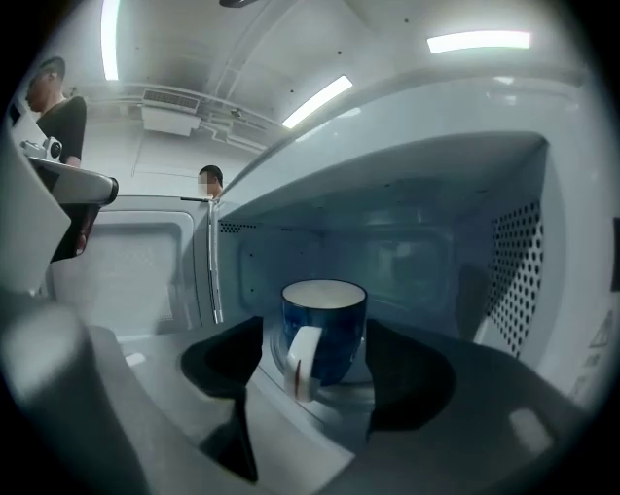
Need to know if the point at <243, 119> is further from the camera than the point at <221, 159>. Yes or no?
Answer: no
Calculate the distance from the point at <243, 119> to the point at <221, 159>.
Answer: approx. 3.1ft
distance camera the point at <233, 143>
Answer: approx. 7.4ft
